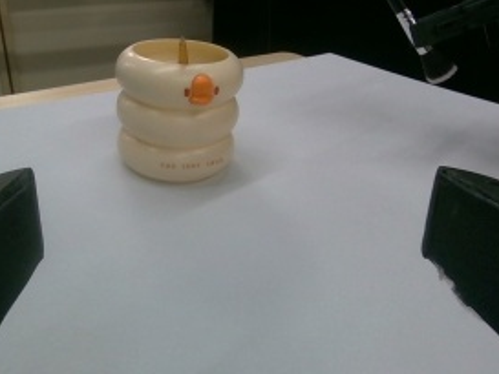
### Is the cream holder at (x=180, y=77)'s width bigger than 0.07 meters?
Yes

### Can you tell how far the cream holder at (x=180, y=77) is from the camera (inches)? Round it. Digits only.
11

